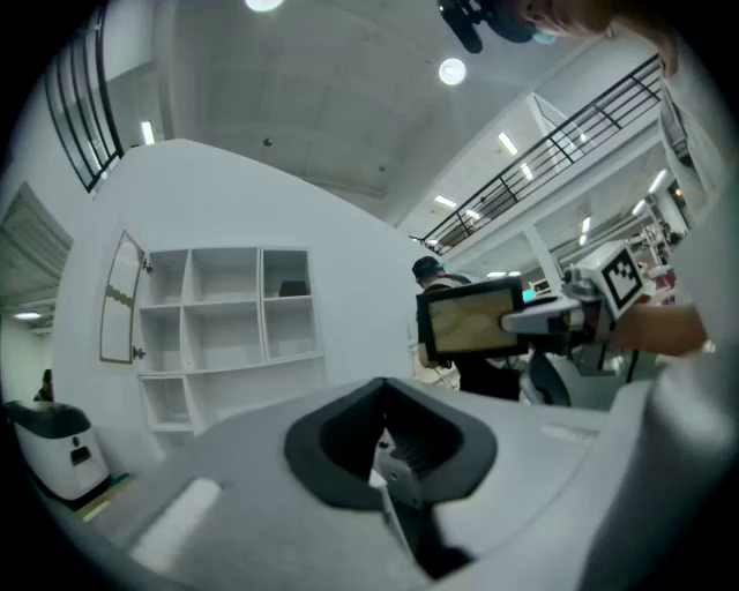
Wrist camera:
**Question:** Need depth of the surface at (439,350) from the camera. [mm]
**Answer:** Approximately 242mm

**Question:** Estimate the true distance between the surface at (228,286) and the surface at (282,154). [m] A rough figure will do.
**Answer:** Approximately 4.26m

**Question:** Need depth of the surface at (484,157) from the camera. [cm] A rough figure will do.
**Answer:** Approximately 330cm

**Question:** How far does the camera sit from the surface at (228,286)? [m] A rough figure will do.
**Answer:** Approximately 1.00m

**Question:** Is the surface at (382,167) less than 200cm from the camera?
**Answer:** No

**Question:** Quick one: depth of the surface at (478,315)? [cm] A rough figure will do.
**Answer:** Approximately 20cm

